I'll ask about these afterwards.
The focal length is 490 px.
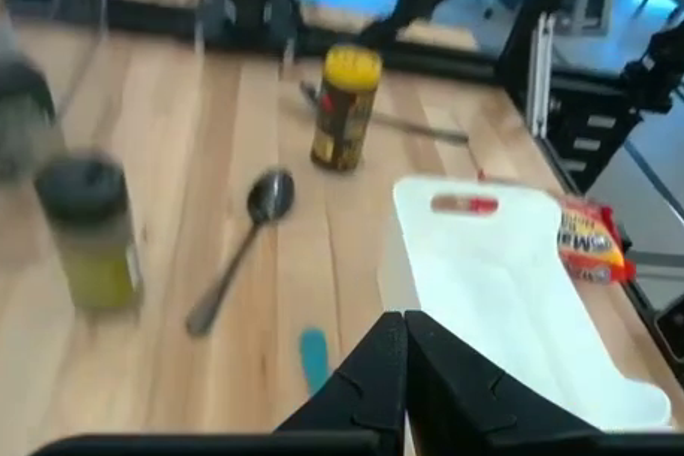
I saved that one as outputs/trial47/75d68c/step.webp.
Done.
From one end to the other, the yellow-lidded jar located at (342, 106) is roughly 113 millimeters.
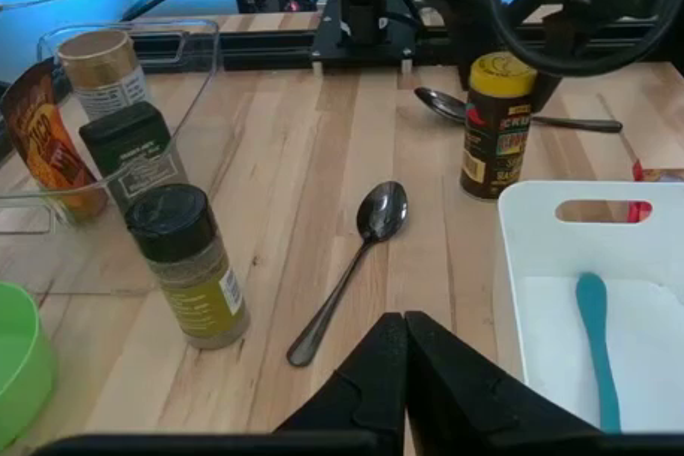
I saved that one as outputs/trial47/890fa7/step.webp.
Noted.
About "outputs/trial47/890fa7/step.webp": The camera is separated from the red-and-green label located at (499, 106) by 350 millimeters.
